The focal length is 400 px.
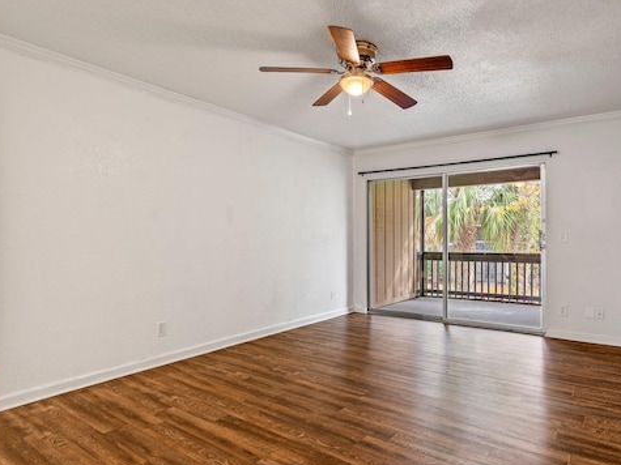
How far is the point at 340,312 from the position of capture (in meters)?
6.03

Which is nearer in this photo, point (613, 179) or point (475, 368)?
point (475, 368)

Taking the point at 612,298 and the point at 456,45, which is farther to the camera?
the point at 612,298

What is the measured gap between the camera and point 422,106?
4.06m

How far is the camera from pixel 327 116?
451 centimetres

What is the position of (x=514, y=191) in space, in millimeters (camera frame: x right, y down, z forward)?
(2611, -525, 4968)

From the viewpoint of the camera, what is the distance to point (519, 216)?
16.2 ft

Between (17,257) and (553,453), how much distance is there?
365cm

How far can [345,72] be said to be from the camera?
2875mm

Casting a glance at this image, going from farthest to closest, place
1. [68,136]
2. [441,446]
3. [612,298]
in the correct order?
[612,298], [68,136], [441,446]

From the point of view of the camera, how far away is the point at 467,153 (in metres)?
5.22

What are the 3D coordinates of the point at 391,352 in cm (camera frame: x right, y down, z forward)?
(84, 123, 402)

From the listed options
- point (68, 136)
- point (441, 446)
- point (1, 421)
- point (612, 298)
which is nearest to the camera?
point (441, 446)

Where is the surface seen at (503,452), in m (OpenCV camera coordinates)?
(1.06, 1.20, 2.08)

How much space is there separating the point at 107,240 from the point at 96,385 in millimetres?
1167

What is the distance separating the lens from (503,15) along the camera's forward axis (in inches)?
93.5

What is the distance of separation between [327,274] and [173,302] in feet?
8.03

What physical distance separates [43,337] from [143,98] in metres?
2.13

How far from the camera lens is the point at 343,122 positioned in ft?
15.4

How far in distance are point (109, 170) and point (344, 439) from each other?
2.81 m

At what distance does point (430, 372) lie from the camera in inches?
132

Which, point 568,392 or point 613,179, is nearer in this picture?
point 568,392

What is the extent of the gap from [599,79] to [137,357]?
15.3 feet
